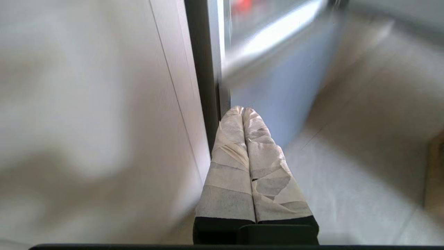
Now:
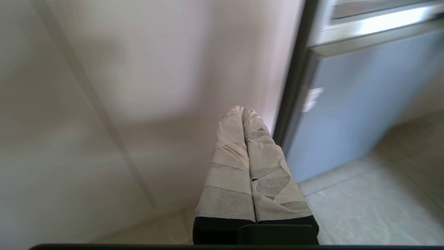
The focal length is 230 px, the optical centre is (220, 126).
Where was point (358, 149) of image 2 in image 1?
[292, 131]
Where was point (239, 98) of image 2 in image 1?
[159, 149]
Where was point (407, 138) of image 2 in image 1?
[329, 101]
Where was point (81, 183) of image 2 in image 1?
out of view
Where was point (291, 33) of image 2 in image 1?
[190, 76]
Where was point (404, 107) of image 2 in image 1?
[319, 86]
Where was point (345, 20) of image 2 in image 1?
[241, 44]
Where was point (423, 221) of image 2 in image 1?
[356, 173]
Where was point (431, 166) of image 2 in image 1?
[352, 121]
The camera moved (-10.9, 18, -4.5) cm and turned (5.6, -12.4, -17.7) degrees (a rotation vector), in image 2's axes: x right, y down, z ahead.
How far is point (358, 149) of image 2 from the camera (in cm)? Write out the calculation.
Match in image 1: (292, 131)
Lens distortion: small
With the camera's turn undone = (292, 131) rotated by (-5.6, 12.4, 17.7) degrees = (343, 187)
Parallax in y = 187 - 149 = 38 px
Pixels from centre = 187 - 126 = 61 px
Depth = (focal length * move down - pixels from centre * move ahead) / parallax = (230 * 18 - 61 * (-4.5)) / 38 = (4140 - (-274.5)) / 38 = 4414.5 / 38 = 116.2 cm
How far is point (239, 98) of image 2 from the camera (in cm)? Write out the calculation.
Match in image 1: (159, 149)
Lens distortion: small
With the camera's turn undone = (159, 149) rotated by (-5.6, 12.4, 17.7) degrees = (202, 159)
Parallax in y = 159 - 98 = 61 px
Pixels from centre = 159 - 126 = 33 px
Depth = (focal length * move down - pixels from centre * move ahead) / parallax = (230 * 18 - 33 * (-4.5)) / 61 = (4140 - (-148.5)) / 61 = 4288.5 / 61 = 70.3 cm
